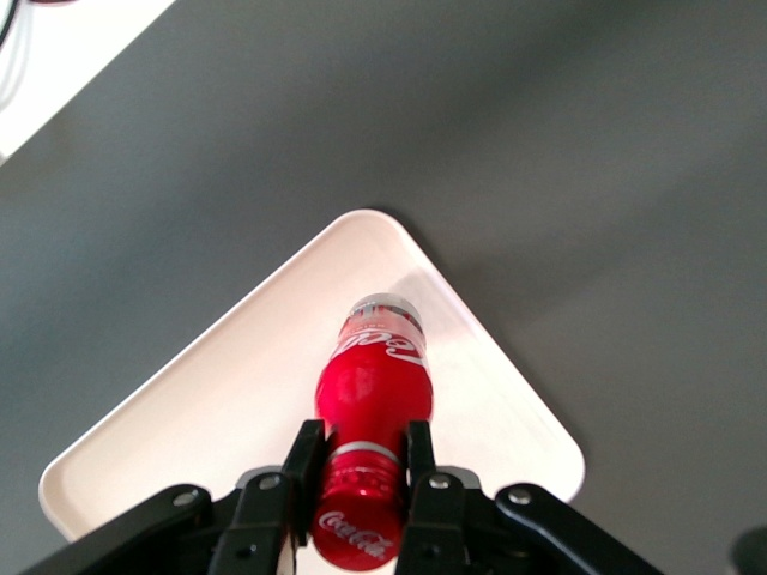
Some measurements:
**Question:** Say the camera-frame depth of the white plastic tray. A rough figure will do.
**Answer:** Approx. 0.35 meters

